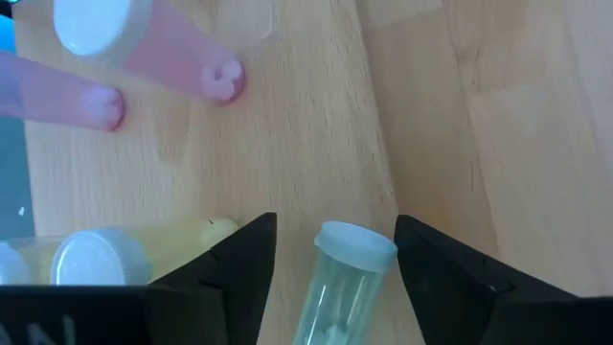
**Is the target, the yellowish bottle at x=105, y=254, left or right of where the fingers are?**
Left, as far as I can tell.

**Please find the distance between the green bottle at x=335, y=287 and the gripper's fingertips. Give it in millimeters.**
Roughly 19 mm.

